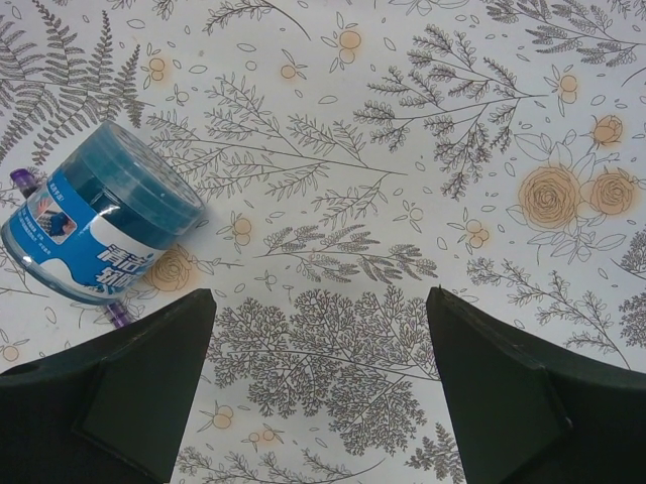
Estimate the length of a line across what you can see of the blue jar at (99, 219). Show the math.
Real size ~ 6.1 cm
Edge pixels: (52, 173), (148, 268)
Size in pixels = sqrt((148 - 52)**2 + (268 - 173)**2) = 135 px
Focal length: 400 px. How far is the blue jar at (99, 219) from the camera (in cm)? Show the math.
Depth = focal length * real size / size in pixels = 400 * 6.1 / 135 = 18.1 cm
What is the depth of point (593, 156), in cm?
24.6
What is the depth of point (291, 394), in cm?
24.5
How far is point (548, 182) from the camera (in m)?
0.246
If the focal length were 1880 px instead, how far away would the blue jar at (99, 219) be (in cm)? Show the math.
Depth = focal length * real size / size in pixels = 1880 * 6.1 / 135 = 84.9 cm
